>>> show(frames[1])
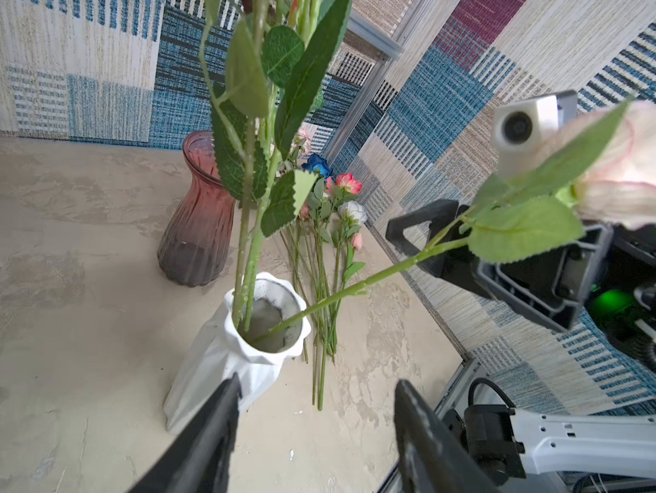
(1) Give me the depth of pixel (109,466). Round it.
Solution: Seen from the camera, pixel (109,466) lies at a depth of 0.28m.
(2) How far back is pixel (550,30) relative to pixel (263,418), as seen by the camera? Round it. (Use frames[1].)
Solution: Subtracting the depth of pixel (263,418) from that of pixel (550,30) gives 0.16m.
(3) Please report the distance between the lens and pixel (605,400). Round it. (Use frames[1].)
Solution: The distance from the camera to pixel (605,400) is 0.60m.
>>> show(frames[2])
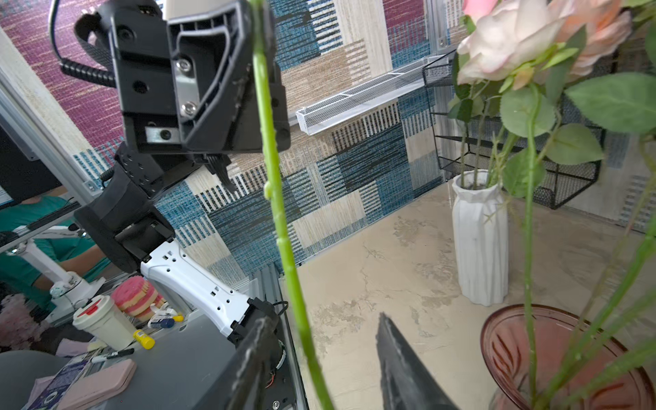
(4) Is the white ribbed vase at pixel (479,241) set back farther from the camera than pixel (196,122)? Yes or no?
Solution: yes
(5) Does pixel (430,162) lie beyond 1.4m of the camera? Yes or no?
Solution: no
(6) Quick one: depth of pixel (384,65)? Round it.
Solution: The photo places pixel (384,65) at a depth of 0.69m.
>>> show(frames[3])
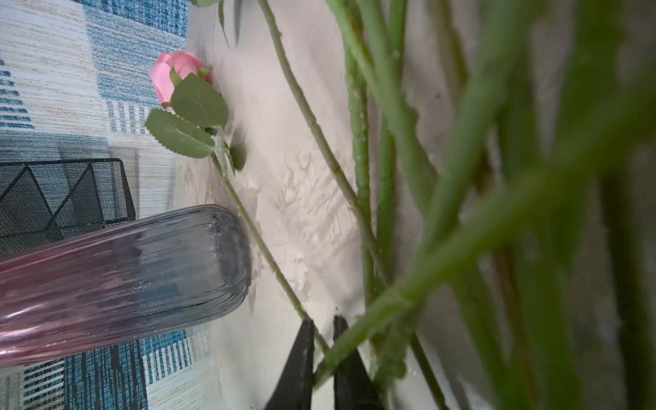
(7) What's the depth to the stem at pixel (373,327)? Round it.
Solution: Along the camera's viewing axis, the stem at pixel (373,327) is 0.08m out.
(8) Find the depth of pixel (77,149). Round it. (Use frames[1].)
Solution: The distance between the lens and pixel (77,149) is 0.47m.
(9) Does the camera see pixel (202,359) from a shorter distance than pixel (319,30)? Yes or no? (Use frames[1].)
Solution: no
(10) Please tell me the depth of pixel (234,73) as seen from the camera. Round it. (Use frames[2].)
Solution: From where the picture was taken, pixel (234,73) is about 0.10m away.
